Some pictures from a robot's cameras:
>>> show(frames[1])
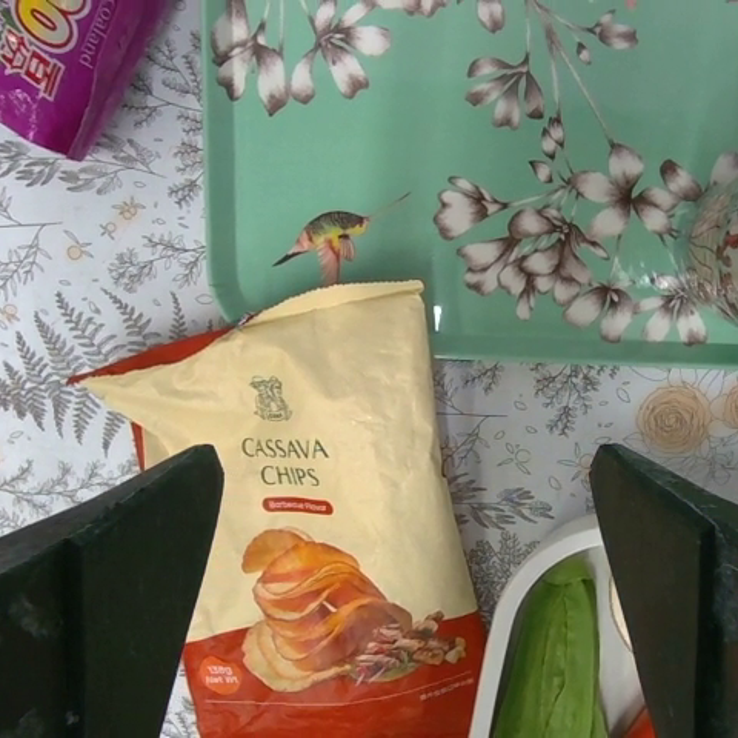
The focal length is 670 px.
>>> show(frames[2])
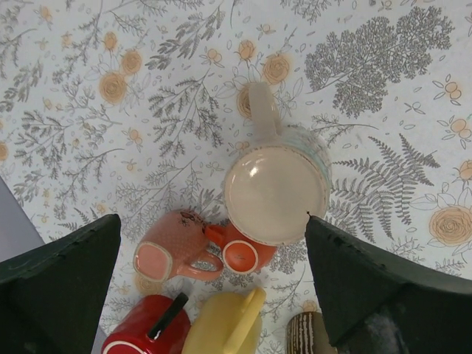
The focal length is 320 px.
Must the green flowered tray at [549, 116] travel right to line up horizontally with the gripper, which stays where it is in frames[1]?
No.
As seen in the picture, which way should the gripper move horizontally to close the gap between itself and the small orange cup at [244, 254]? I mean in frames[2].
Right.
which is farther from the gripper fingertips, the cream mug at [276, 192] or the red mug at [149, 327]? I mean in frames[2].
The red mug.
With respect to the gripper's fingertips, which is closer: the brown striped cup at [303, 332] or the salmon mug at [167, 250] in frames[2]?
The salmon mug.
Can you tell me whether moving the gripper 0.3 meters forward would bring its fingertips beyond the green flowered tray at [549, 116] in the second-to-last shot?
Yes.
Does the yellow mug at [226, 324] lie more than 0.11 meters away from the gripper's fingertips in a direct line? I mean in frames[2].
Yes.
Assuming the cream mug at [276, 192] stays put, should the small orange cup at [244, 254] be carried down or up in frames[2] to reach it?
Up.
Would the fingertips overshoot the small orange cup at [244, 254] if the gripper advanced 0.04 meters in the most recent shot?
No.
